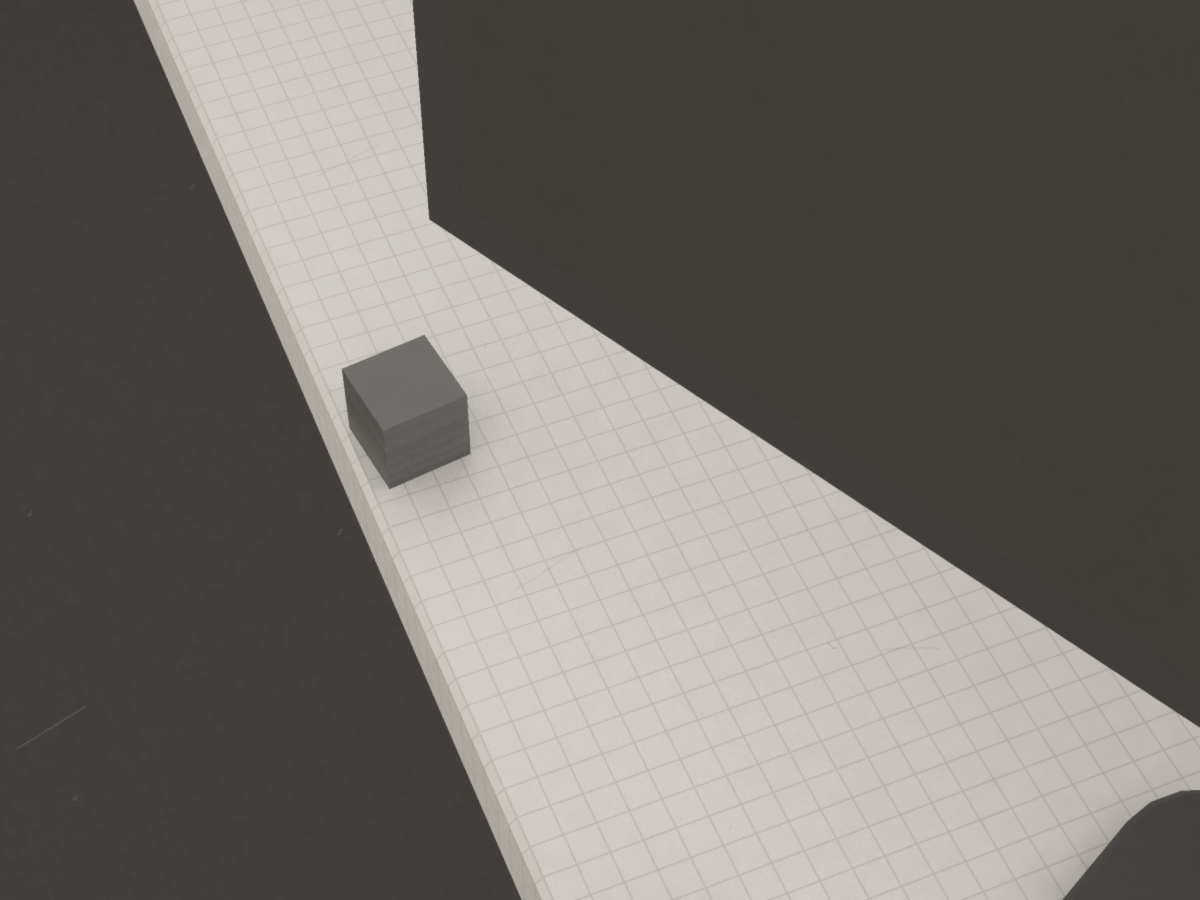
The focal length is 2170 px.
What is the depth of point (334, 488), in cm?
145.1
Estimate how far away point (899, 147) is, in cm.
30.9
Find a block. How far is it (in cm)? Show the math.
Position in the image: (407, 411)
Edges: (382, 352), (433, 469)
Apparent size = √((433 - 382)² + (469 - 352)²) = 128 px
Physical size ≈ 3.3 cm
Depth = focal length · physical size / apparent size = 2170 · 3.3 / 128 = 55.9 cm
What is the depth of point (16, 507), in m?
1.439
